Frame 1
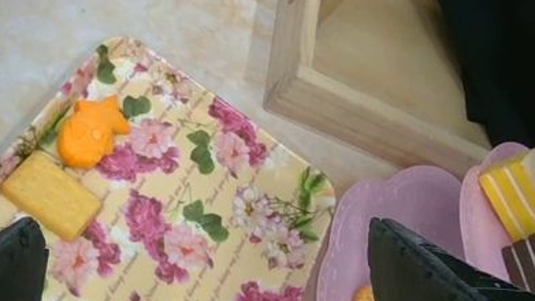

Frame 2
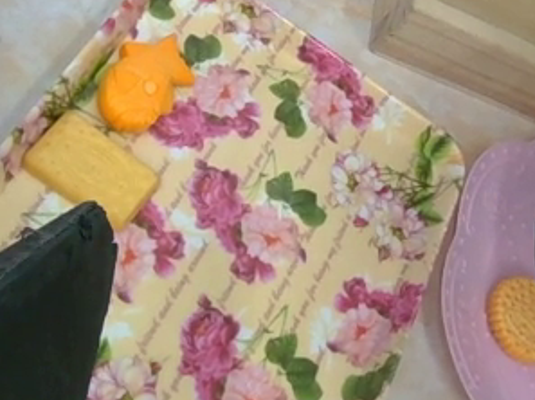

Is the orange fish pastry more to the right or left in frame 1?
Left.

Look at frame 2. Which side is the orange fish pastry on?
Left.

